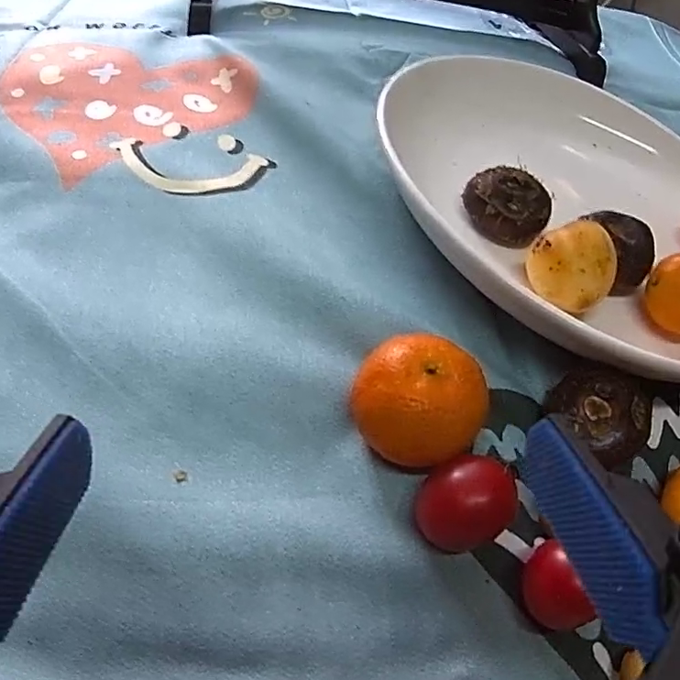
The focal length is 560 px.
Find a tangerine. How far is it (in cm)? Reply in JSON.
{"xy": [421, 392], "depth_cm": 16.4}
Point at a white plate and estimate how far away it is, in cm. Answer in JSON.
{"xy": [451, 115], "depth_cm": 32.1}
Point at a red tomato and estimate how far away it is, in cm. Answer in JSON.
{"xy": [466, 500], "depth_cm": 14.8}
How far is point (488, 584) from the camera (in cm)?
15.1
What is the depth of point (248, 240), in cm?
23.8
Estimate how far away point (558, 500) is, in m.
0.094
